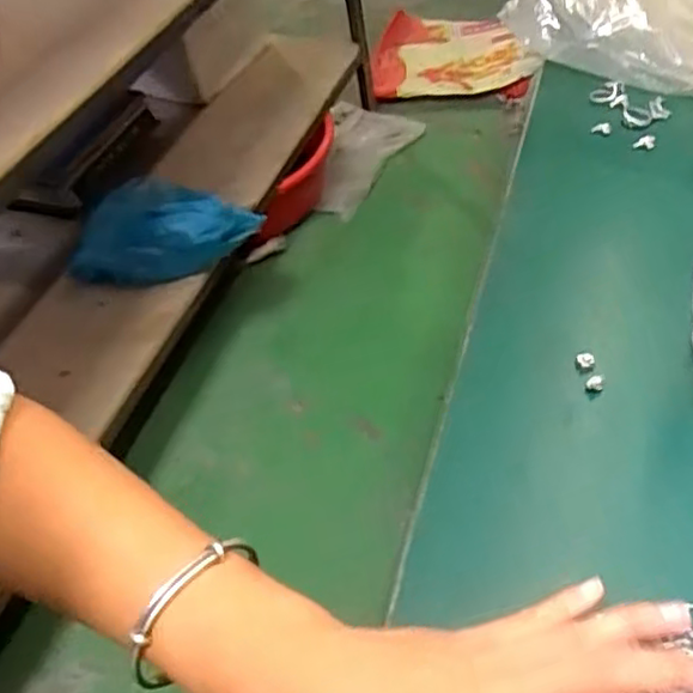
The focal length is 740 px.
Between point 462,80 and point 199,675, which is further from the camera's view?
point 462,80

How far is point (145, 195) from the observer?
1146 millimetres

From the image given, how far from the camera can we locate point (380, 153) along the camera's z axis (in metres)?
1.628

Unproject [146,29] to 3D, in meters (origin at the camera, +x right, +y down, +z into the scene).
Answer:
(-0.246, -0.395, 0.923)

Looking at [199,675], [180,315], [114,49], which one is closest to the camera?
[199,675]

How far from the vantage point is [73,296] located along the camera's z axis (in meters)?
1.195

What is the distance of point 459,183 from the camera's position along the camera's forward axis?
1523mm

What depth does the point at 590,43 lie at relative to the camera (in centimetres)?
54.0

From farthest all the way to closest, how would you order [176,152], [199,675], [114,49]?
[176,152] → [114,49] → [199,675]

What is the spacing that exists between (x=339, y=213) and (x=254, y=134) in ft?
0.769

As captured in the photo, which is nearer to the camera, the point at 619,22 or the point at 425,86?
the point at 619,22

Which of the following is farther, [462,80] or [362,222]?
[462,80]

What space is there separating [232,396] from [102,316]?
26.5cm

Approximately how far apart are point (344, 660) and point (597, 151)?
39.0 centimetres

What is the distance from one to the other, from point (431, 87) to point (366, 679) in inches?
63.20

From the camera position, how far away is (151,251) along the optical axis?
1157 mm

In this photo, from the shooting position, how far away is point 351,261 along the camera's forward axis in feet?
4.825

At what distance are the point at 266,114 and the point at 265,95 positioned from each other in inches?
1.66

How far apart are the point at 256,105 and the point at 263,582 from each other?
1349mm

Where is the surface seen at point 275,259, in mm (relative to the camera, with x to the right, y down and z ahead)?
(-136, -175, 1480)

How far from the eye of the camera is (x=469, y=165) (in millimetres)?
1541

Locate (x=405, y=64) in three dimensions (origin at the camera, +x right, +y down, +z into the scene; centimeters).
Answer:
(13.9, -67.3, 171.1)

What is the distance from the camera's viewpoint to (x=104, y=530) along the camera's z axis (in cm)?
32.6
